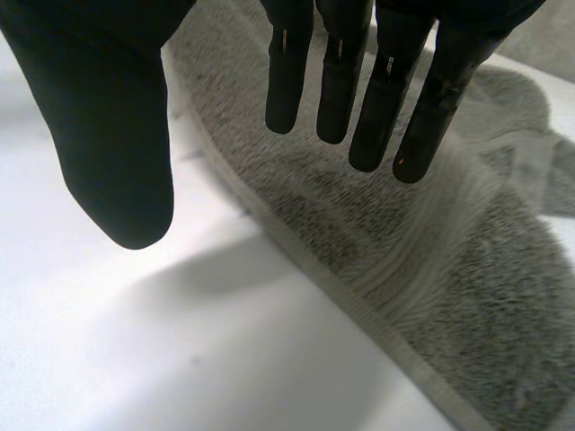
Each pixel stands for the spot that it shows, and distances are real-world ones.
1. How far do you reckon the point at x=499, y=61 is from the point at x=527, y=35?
roughly 3 in
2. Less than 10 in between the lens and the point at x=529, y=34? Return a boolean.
false
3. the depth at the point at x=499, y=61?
roughly 23 in
